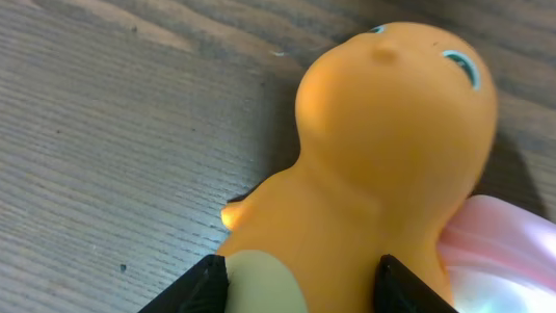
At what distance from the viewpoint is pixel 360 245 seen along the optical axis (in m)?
0.089

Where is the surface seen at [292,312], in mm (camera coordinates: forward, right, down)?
(79, 3, 36)

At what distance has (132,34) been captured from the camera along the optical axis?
0.524 ft

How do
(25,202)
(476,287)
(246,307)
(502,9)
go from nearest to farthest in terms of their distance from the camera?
1. (246,307)
2. (476,287)
3. (502,9)
4. (25,202)

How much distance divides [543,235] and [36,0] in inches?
9.20

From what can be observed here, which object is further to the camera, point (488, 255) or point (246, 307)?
point (488, 255)

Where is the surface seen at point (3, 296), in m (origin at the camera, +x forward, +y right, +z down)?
(0.168, -0.132, 0.068)

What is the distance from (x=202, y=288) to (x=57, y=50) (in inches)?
5.75

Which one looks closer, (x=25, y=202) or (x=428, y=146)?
(x=428, y=146)

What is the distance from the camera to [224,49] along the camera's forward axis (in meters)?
0.156

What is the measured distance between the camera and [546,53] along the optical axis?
0.465ft

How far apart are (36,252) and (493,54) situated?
0.758 feet

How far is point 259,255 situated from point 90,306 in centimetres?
12.2

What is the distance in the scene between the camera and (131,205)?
6.36 inches

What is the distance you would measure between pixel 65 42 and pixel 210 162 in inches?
3.54

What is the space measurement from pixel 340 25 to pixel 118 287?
160mm

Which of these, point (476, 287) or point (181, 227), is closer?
point (476, 287)

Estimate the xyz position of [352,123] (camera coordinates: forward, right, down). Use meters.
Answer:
(0.095, 0.021, -0.009)

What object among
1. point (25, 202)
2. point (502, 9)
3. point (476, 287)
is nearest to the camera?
point (476, 287)

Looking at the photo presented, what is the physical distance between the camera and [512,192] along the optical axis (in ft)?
0.472

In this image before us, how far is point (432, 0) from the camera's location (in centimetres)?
14.6

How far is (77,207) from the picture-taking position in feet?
0.538

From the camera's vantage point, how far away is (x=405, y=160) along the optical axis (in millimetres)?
93
